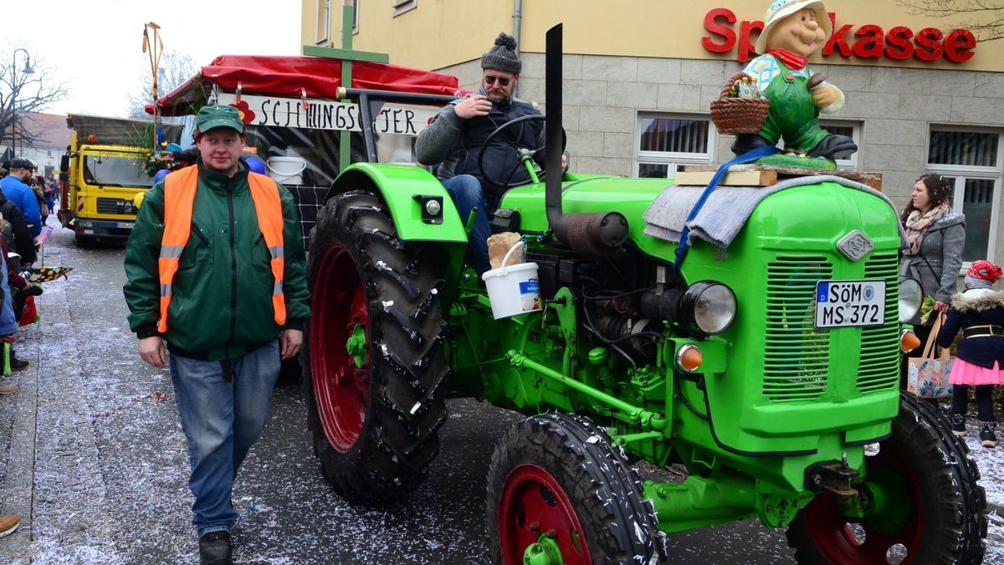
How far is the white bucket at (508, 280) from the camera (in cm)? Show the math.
Edge pixels: (518, 240), (538, 310)
Actual span ~ 27.0 cm
Apparent span = sqrt((538 - 518)**2 + (310 - 240)**2) = 73 px
Focal length ~ 880 px
Depth = focal length * actual span / apparent span = 880 * 27.0 / 73 = 325.5 cm
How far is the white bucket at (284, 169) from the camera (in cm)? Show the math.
Edge pixels: (266, 165), (306, 165)
Actual span ~ 30.8 cm
Apparent span = 306 - 266 = 40 px
Depth = focal length * actual span / apparent span = 880 * 30.8 / 40 = 677.6 cm
